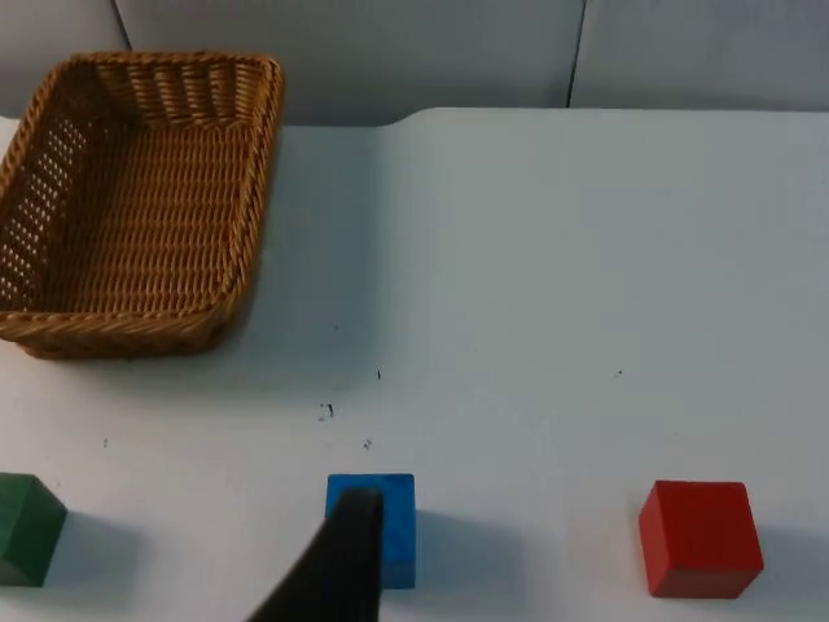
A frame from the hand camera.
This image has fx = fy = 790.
Looking at the red cube, how wide is it? Give it in cm. Just the number.
6.4
What's farther from the viewpoint: the basket or the red cube?
basket
